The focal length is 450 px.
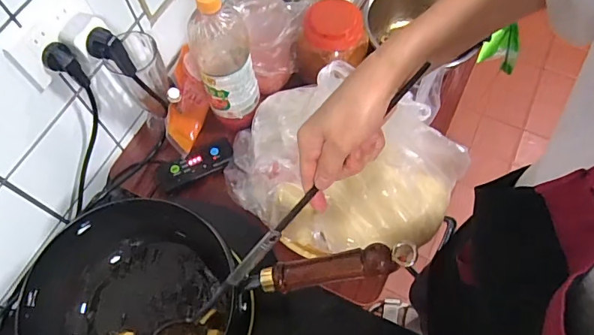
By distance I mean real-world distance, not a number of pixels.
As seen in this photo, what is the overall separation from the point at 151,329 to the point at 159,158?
30.2 cm

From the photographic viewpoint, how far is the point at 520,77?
158.2cm

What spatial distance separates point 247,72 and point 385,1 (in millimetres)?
342

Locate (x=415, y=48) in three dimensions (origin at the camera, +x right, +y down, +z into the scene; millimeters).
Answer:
(97, -97, 366)

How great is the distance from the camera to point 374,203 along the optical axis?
626 millimetres

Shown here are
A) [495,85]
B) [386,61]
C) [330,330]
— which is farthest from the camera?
[495,85]

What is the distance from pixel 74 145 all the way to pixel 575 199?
647mm

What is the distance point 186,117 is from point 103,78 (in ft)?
0.482

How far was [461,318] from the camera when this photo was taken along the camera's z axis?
0.649 metres

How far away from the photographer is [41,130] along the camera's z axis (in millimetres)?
613

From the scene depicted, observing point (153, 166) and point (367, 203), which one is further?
point (153, 166)

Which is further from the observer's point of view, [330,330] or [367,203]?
[330,330]

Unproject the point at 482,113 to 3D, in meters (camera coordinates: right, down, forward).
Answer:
(0.663, -0.194, 1.611)

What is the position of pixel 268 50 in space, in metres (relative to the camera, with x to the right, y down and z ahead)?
(-0.047, -0.189, 0.730)

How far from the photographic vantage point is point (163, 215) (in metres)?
0.594

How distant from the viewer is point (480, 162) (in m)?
1.576

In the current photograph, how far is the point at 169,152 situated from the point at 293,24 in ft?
0.990

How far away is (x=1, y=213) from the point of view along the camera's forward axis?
659 mm

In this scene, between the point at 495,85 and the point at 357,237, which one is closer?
the point at 357,237

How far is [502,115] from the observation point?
1.627 m

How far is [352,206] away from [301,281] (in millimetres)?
175

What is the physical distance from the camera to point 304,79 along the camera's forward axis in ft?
2.736

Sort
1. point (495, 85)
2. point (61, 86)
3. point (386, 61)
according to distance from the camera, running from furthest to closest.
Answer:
point (495, 85) > point (61, 86) > point (386, 61)
